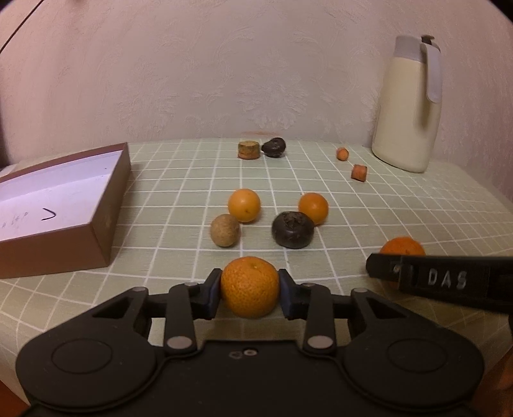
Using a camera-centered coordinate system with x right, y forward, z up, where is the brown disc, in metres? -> -0.005, 0.361, 0.103
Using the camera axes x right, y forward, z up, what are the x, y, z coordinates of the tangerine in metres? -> -0.001, 0.125, -0.038
